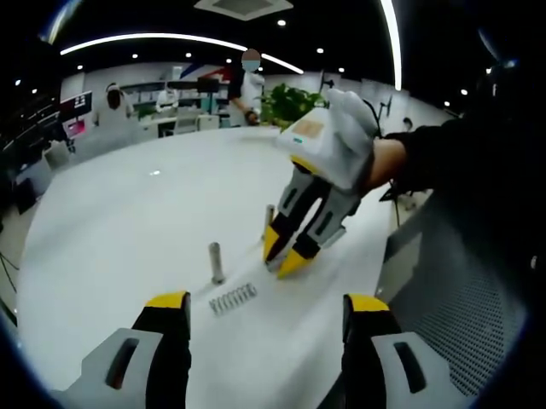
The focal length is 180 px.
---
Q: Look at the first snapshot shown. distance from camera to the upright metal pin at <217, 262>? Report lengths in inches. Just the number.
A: 7.1
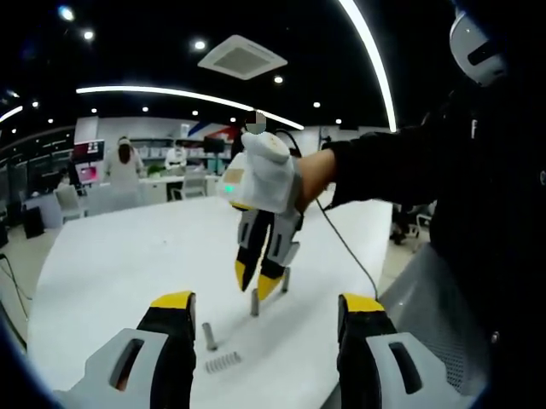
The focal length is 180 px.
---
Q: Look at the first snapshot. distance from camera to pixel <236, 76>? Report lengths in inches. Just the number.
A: 49.1
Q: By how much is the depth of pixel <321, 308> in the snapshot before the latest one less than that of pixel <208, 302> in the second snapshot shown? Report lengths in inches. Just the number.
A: 4.6
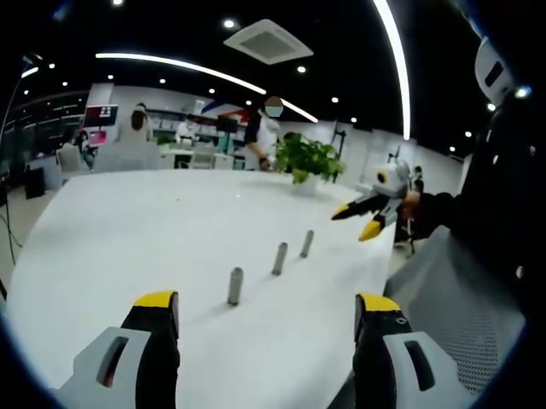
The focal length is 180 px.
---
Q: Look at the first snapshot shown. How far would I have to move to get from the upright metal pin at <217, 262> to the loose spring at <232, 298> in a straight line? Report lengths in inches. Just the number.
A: 1.8
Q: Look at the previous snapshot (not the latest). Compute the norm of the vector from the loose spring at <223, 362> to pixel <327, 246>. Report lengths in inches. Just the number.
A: 19.4
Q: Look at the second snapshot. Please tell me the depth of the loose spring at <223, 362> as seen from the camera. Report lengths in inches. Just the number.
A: 7.0
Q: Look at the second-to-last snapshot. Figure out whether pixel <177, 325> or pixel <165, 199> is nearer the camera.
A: pixel <177, 325>
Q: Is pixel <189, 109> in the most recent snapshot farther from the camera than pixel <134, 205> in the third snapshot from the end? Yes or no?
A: Yes
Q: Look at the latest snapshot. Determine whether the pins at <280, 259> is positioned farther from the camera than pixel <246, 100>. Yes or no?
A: No
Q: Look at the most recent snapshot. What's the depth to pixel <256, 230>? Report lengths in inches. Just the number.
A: 17.6
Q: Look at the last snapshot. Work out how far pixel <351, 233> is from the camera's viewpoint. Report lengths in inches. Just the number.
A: 22.3
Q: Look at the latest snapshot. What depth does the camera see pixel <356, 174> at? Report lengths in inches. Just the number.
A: 175.3
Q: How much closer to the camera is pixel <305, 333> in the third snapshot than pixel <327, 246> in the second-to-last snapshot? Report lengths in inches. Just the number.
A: 16.0
